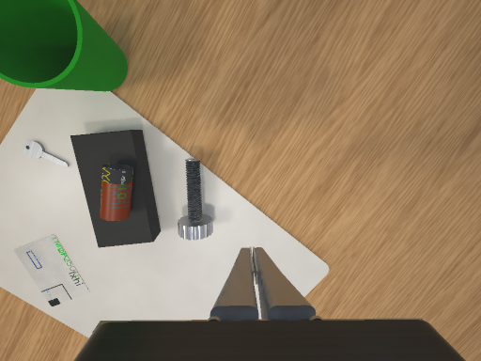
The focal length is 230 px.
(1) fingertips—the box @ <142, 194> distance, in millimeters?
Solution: 148 millimeters
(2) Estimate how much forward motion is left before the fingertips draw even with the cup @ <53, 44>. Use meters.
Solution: 0.101 meters
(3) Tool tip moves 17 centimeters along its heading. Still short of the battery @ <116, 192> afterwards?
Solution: no
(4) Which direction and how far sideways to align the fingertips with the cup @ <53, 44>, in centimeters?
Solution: 17.0 centimeters to the left
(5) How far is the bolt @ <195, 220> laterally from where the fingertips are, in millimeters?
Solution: 53 millimeters to the left
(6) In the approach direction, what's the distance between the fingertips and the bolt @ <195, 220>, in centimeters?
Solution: 10.9 centimeters
